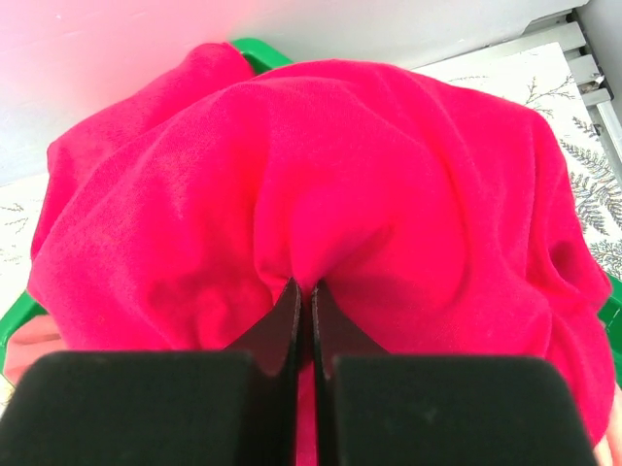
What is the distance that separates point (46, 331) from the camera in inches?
8.10

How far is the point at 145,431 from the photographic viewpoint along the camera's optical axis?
1.18 inches

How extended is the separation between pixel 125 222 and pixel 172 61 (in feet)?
0.481

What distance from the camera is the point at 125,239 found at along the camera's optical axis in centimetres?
13.7

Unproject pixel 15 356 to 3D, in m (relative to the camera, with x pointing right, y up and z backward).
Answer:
(-0.161, -0.065, -0.205)

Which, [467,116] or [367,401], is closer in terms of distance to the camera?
[367,401]

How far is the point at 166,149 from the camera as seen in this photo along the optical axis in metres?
0.142

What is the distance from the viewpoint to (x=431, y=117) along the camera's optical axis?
0.493ft

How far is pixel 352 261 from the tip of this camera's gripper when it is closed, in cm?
2.5

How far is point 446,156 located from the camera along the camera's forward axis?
0.470 feet

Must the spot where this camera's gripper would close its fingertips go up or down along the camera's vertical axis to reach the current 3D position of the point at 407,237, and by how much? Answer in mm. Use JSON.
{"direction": "up", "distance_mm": 19}

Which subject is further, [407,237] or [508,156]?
[508,156]

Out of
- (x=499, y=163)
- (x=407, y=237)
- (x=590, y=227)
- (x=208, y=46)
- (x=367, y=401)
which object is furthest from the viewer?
(x=590, y=227)

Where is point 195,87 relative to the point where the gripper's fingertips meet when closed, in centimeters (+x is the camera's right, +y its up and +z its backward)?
(-6.3, 10.3, -6.3)

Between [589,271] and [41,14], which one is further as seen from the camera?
[41,14]

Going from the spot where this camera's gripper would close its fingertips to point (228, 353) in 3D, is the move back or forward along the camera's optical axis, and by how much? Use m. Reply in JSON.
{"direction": "back", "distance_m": 0.115}

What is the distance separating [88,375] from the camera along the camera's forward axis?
0.033 meters

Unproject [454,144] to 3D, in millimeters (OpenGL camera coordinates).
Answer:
(54, 35, -144)

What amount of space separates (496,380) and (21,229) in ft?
1.169

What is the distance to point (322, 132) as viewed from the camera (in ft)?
0.433

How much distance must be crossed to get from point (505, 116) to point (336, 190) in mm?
93

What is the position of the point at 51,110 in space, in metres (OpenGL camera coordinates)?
(-0.172, 0.084, -0.250)

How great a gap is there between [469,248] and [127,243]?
12.3 centimetres

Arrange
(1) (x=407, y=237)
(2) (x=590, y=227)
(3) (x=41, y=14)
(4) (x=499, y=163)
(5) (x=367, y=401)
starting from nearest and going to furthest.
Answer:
(5) (x=367, y=401) < (1) (x=407, y=237) < (4) (x=499, y=163) < (3) (x=41, y=14) < (2) (x=590, y=227)

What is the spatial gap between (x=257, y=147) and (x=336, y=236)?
44 mm

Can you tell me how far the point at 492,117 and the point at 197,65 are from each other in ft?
0.529

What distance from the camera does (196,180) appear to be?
0.446 ft
